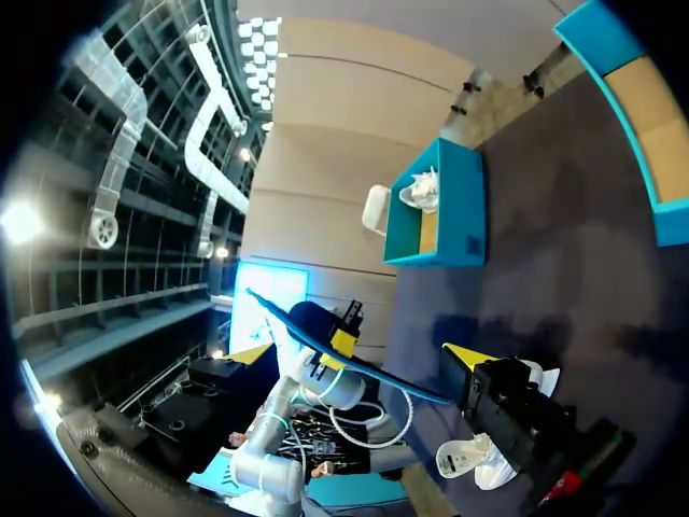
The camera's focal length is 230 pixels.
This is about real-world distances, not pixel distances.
| pixel (329, 159) distance from pixel (278, 170) | 0.52m |
| depth order pixel (380, 331) vs pixel (185, 323) - farther | Pixel (185, 323) |
| estimated 3D distance, pixel (185, 323) to pixel (532, 181) | 5.90m |
| depth reading for pixel (278, 170) | 1.98m |
| pixel (532, 181) vs pixel (238, 92) closest | Pixel (532, 181) |
| pixel (380, 331) distance from pixel (265, 252) | 1.38m |
